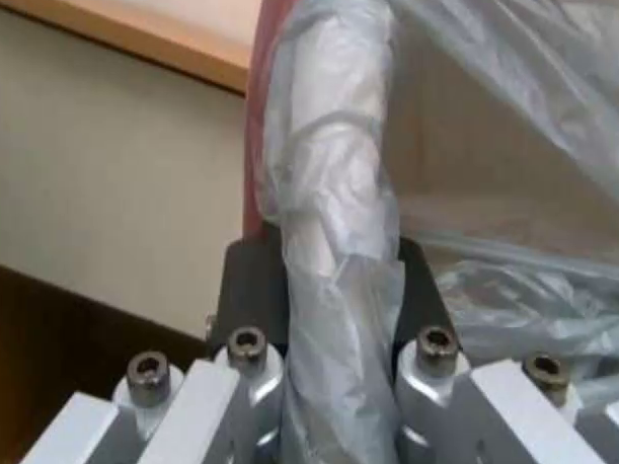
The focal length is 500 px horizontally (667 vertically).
**Question:** distance from camera to the spot at column 163, row 213? A rough figure will do.
**Answer:** around 0.35 metres

**Question:** Is the spot at column 85, row 266 set back farther from the camera than the spot at column 450, row 197? Answer yes or no.
**Answer:** yes

**Question:** Estimate depth: the spot at column 504, row 199. A rough figure will do.
**Answer:** around 0.14 metres

**Question:** Now find how far the spot at column 59, row 276 is from the spot at column 504, row 5. A rough figure will do.
**Answer:** around 0.35 metres

**Question:** Which one is more distant from the lens: the spot at column 59, row 276 or the spot at column 455, row 24?
**Answer:** the spot at column 59, row 276

**Question:** i need the depth for the spot at column 504, row 5
A rough figure will do.
**Answer:** around 0.11 metres

